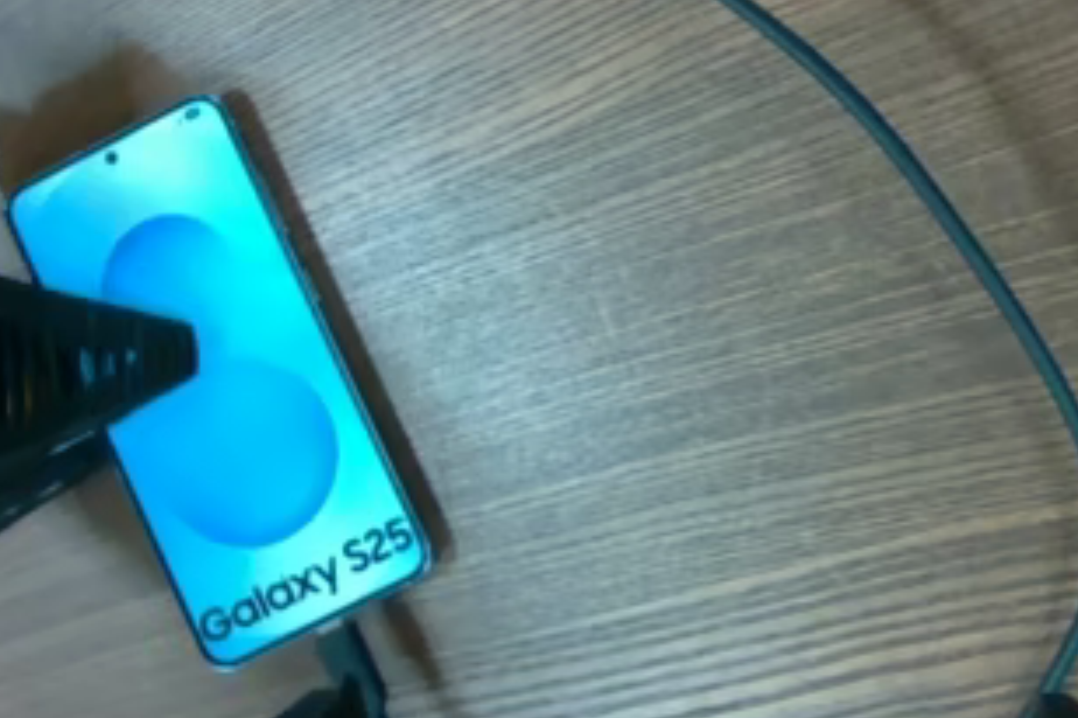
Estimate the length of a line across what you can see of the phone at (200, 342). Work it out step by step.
Real size ~ 14.1 cm
Endpoints: (112, 143), (324, 619)
Size in the image = sqrt((324 - 112)**2 + (619 - 143)**2) = 521 px
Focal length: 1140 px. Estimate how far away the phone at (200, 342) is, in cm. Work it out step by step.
Depth = focal length * real size / size in the image = 1140 * 14.1 / 521 = 30.9 cm
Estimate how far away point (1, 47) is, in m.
0.345
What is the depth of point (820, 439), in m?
0.264
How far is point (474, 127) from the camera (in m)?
0.288
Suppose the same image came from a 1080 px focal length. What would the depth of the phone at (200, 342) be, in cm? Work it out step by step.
Depth = focal length * real size / size in the image = 1080 * 14.1 / 521 = 29.2 cm
